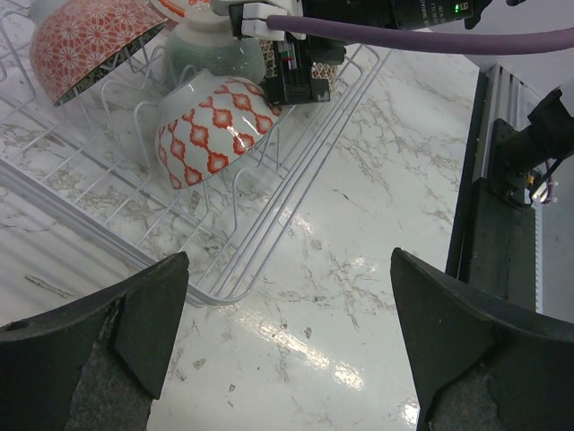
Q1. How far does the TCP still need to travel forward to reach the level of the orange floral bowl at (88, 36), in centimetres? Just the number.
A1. 17.0

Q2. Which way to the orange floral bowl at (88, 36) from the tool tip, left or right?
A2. left

